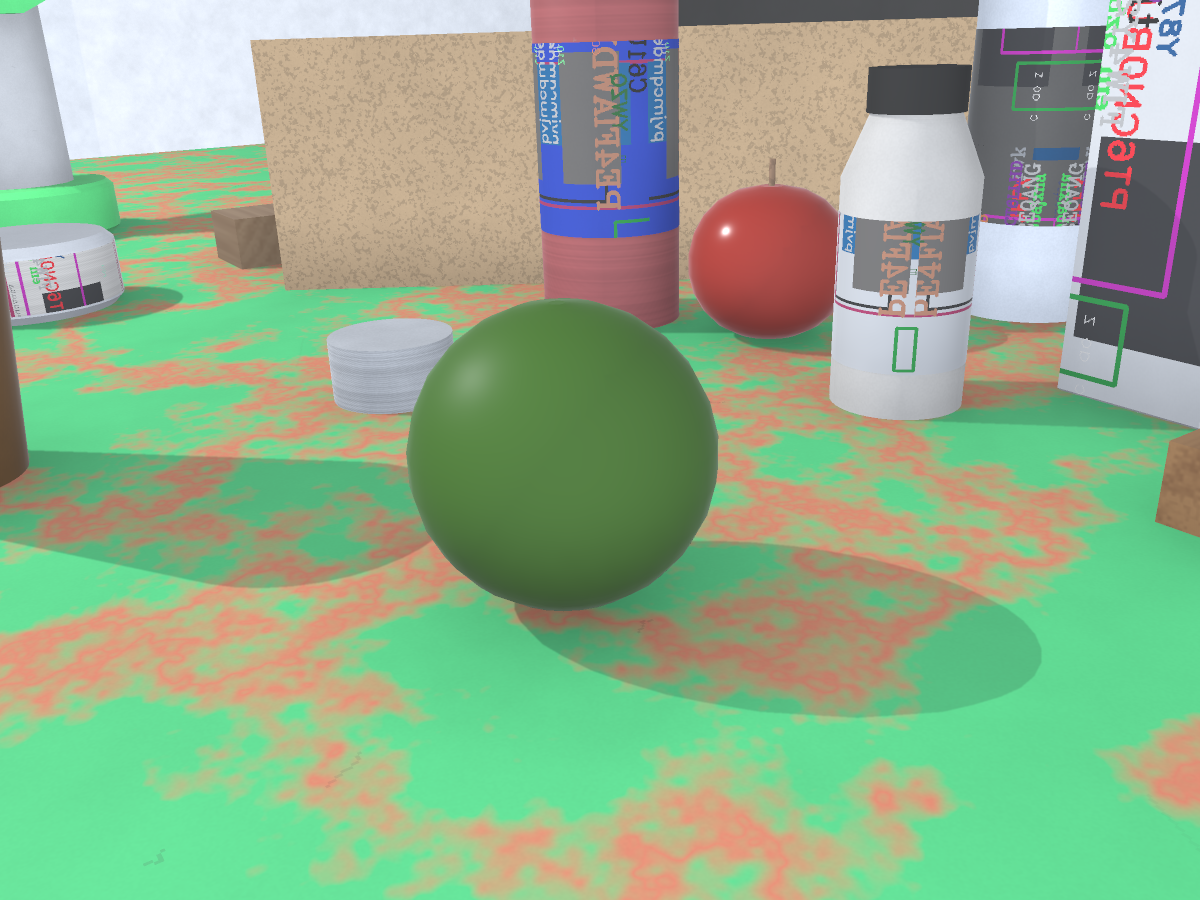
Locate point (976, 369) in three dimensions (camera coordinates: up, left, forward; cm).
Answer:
(2.9, -13.7, 38.5)

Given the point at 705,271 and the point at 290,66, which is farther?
the point at 290,66

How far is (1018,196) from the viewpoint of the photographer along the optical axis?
1.400 feet

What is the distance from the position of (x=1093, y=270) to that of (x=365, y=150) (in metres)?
0.338

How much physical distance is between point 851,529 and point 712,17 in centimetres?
111.4

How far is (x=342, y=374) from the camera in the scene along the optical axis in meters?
0.358

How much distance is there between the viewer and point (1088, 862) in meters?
0.158

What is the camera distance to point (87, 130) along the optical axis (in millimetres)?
2815

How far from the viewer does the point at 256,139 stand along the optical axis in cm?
314.9

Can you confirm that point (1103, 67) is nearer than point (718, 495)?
No

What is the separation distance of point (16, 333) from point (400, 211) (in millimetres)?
184

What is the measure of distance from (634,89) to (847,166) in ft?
0.383

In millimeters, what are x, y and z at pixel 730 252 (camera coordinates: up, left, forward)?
(75, -49, 400)

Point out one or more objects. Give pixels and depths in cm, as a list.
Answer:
- block (247, 236): 59.3 cm
- ball (562, 454): 19.5 cm

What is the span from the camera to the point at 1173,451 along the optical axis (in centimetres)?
25.6

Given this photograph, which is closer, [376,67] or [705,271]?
[705,271]

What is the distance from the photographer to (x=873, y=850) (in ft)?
0.532

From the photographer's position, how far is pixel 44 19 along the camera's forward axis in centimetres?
268.2
